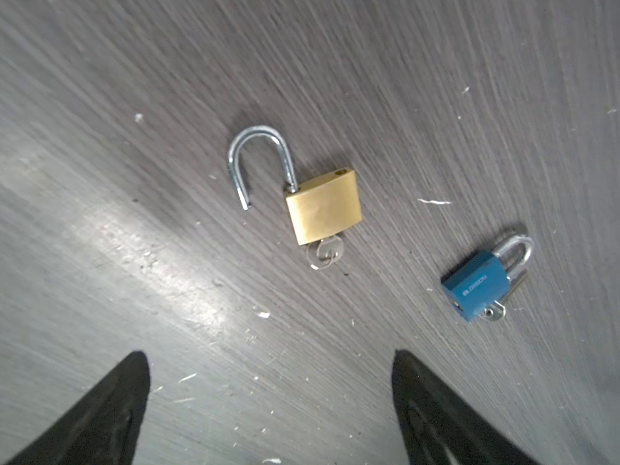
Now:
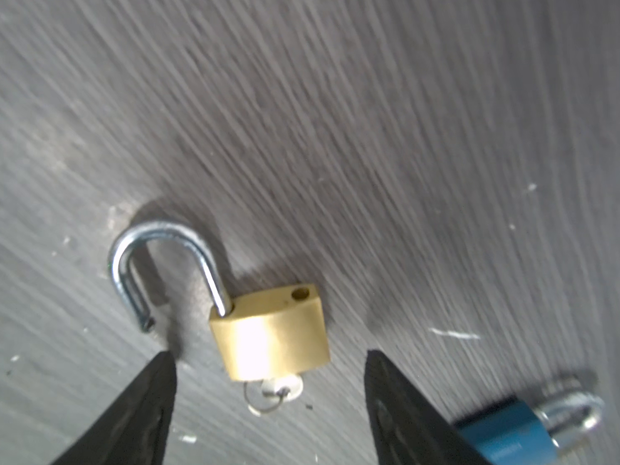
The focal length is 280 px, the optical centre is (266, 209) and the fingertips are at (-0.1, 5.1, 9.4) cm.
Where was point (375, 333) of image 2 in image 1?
[385, 206]
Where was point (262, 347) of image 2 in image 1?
[318, 211]
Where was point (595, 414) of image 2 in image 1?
[528, 249]
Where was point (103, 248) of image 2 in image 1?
[215, 154]
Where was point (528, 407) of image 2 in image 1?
[487, 251]
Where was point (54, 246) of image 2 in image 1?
[183, 156]
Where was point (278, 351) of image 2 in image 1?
[329, 212]
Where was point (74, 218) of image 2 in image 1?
[198, 133]
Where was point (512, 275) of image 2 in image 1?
[464, 152]
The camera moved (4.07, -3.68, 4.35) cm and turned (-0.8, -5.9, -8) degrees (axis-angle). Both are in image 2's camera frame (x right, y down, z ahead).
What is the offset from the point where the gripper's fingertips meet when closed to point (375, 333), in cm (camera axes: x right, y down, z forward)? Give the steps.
In image 1: (385, 206)
Lens distortion: small
Without the rotation = (385, 206) rotated by (0.8, 5.9, 8) degrees = (420, 221)
Parallax in y = 221 - 333 = -112 px
Pixels from centre = 221 - 209 = 12 px
Depth = (focal length * move down - pixels from centre * move ahead) / parallax = (280 * (-3.68) - 12 * 4.35) / (-112) = (-1030.4 - 52.2) / (-112) = -1082.6 / (-112) = 9.7 cm
Right of the camera ≈ 3.7 cm
Down from the camera ≈ 4.0 cm
From the fingertips = (right, down, depth) - fingertips = (3.7, 4.0, 9.7) - (-0.1, 5.1, 9.4) = (3.8, -1.1, 0.3) cm
If I closed now, would that point be between the fingertips? maybe
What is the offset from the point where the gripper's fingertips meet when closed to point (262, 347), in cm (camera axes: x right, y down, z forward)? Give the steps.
In image 1: (318, 211)
Lens distortion: small
Without the rotation = (318, 211) rotated by (0.8, 5.9, 8) degrees = (348, 217)
Parallax in y = 217 - 347 = -130 px
Pixels from centre = 217 - 209 = 8 px
Depth = (focal length * move down - pixels from centre * move ahead) / parallax = (280 * (-3.68) - 8 * 4.35) / (-130) = (-1030.4 - 34.8) / (-130) = -1065.2 / (-130) = 8.2 cm
Right of the camera ≈ -0.1 cm
Down from the camera ≈ 3.8 cm
From the fingertips = (right, down, depth) - fingertips = (-0.1, 3.8, 8.2) - (-0.1, 5.1, 9.4) = (0.0, -1.3, -1.2) cm
If I closed now, would that point be between the fingertips? maybe
